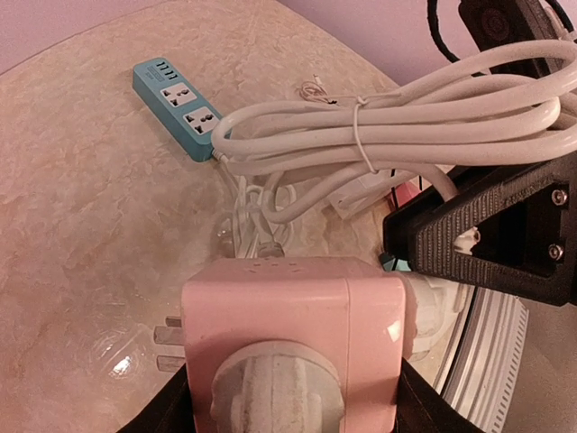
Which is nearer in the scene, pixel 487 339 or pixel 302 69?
pixel 487 339

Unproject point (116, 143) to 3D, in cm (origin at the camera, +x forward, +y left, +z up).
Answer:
(31.5, 19.4, 8.2)

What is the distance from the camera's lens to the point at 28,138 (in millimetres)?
273

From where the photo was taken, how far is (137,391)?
8.64 inches

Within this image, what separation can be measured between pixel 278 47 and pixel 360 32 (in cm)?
26.2

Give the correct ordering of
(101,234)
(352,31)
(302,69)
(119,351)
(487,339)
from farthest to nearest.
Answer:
1. (352,31)
2. (302,69)
3. (487,339)
4. (101,234)
5. (119,351)

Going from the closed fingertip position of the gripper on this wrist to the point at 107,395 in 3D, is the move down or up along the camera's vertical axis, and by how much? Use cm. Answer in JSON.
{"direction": "down", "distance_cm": 9.8}

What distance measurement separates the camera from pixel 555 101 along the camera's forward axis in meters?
0.072

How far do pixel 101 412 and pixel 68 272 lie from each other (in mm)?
128

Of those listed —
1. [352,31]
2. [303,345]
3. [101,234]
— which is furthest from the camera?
[352,31]

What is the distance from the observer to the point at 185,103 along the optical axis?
13.30 inches

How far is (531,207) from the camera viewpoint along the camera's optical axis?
0.102 m

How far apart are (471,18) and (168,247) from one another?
0.293 m

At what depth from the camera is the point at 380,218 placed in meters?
0.405

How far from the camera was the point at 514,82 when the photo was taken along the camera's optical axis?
0.260ft

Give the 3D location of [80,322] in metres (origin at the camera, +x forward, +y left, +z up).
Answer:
(0.226, 0.182, -0.092)

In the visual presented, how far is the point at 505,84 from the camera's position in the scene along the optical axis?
8.2 centimetres

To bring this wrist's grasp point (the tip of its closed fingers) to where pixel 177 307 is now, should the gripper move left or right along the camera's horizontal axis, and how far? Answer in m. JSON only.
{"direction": "left", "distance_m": 0.102}

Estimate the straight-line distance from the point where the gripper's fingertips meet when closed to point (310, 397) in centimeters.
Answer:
3.7

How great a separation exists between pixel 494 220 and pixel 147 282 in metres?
0.270

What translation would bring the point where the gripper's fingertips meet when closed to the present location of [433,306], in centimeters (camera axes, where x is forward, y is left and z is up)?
(0.3, -4.7, 2.1)

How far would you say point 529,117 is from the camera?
7.6 cm

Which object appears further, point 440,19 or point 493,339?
point 440,19

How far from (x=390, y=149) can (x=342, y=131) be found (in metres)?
0.018

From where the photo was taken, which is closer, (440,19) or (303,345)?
(303,345)

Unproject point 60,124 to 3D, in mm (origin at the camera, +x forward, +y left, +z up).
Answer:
(298, 269, 110)

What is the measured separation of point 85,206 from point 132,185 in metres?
0.054
